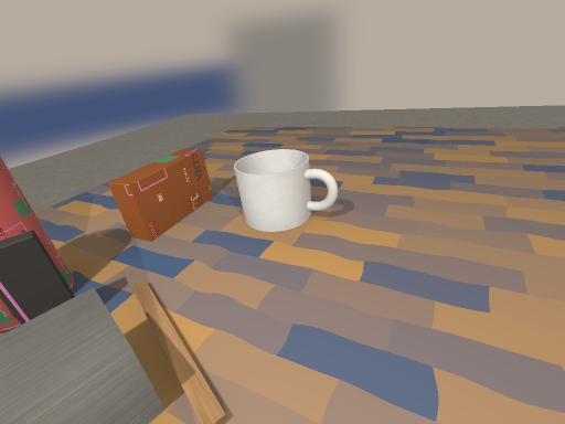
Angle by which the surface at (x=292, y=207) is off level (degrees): 89 deg
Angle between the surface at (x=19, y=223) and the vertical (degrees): 0 deg
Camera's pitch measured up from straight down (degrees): 61 deg
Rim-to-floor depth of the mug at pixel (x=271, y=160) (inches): 2 in
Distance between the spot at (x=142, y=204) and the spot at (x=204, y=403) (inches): 8 in
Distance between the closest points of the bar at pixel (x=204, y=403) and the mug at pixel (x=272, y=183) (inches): 4 in
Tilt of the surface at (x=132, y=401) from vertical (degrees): 0 deg
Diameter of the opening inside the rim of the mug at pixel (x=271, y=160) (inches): 3 in
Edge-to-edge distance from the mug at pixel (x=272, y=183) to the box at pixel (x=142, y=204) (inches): 3 in
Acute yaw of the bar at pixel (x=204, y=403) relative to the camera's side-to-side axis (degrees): 51 deg
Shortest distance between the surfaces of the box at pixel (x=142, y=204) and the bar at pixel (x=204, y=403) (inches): 3 in
